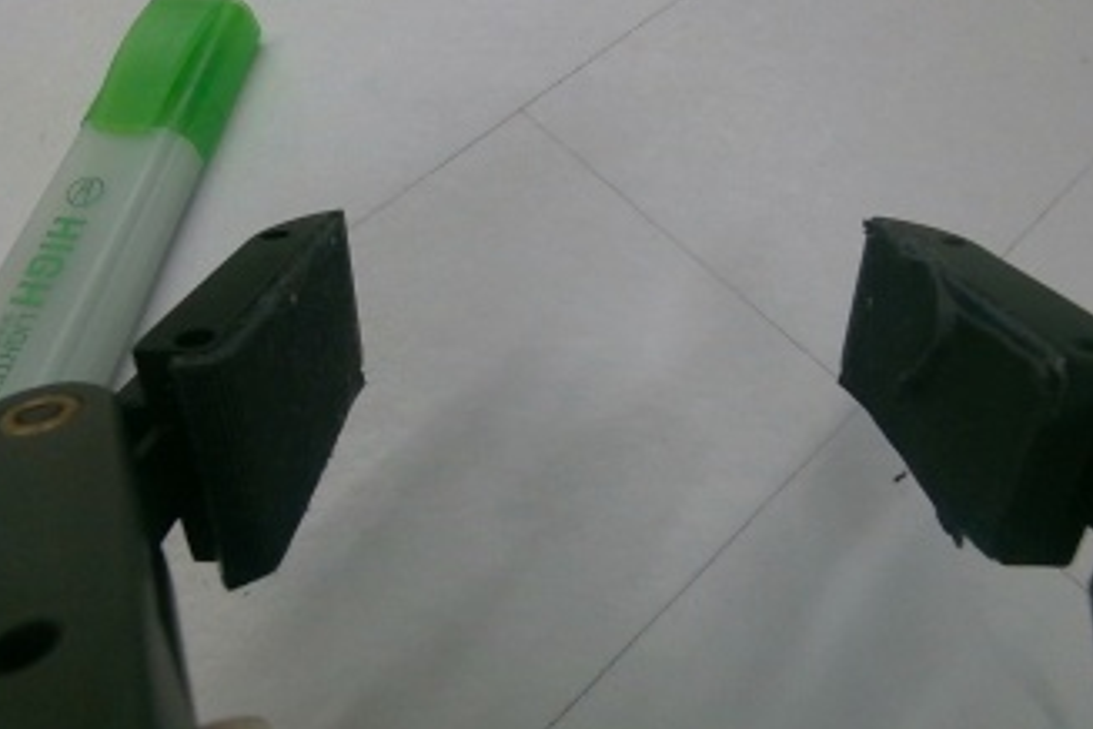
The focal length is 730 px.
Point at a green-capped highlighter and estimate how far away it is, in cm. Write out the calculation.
Pixel: (51, 326)
Edges: (20, 237), (142, 306)
Apparent size = √((142 - 20)² + (306 - 237)²) = 140 px
Real size ≈ 2.5 cm
Distance from the camera = focal length × real size / apparent size = 730 × 2.5 / 140 = 13.0 cm
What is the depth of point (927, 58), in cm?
16.2
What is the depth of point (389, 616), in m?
0.12
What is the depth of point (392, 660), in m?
0.11
